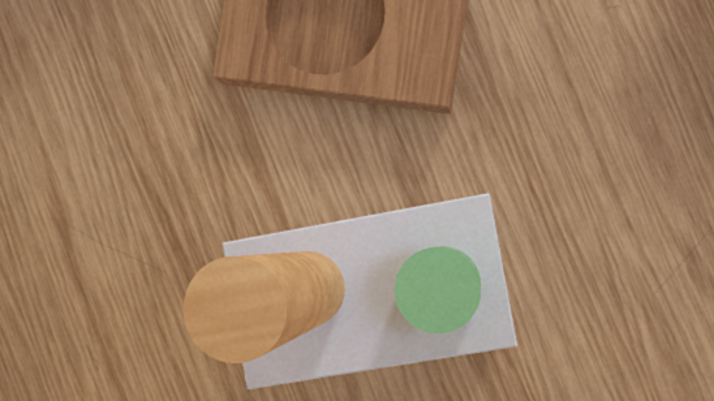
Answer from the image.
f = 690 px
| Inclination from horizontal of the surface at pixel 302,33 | 0° |
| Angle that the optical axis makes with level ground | 79° |
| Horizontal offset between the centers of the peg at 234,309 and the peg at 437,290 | 3.5cm |
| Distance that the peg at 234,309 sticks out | 5.4cm |
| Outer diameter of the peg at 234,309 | 2.0cm |
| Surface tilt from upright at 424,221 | 90° |
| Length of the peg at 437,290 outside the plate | 2.0cm |
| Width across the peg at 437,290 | 2.0cm |
